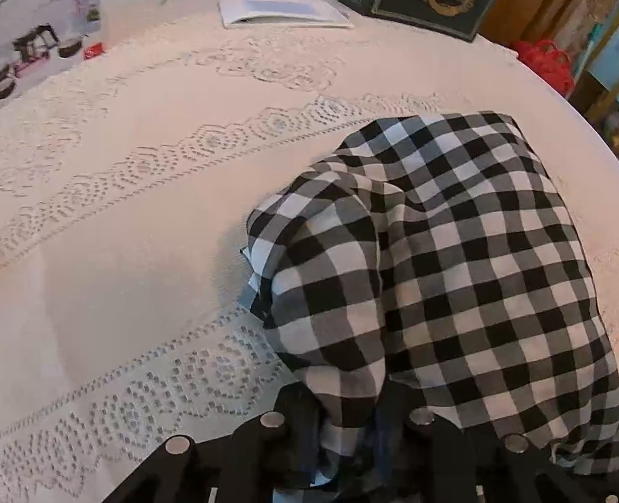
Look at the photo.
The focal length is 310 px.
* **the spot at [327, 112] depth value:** 22.2 cm
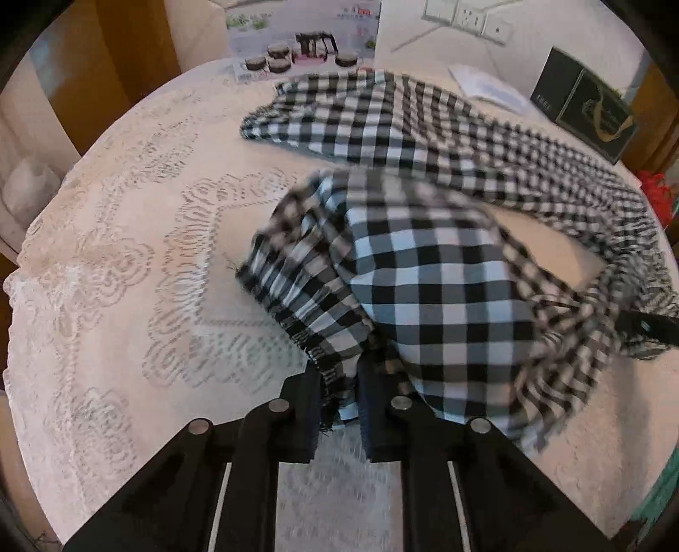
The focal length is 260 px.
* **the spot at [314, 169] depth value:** 19.9 cm
